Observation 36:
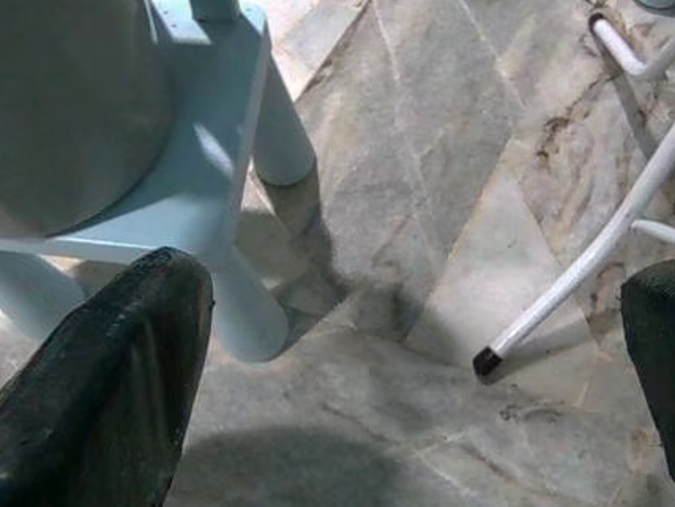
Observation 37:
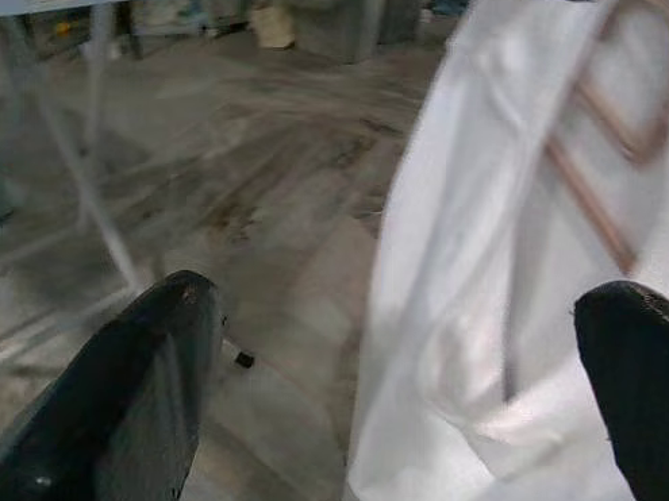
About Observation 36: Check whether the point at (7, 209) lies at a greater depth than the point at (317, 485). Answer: no
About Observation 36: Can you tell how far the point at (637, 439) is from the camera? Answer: ~73.7 cm
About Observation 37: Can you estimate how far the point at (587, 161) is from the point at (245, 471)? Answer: ~73.3 cm
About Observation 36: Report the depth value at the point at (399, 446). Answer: ~74.7 cm
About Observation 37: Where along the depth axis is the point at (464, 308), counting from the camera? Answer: ~36.8 cm
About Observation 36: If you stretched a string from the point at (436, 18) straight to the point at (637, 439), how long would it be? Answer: ~66.3 cm
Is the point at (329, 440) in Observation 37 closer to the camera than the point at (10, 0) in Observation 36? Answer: no
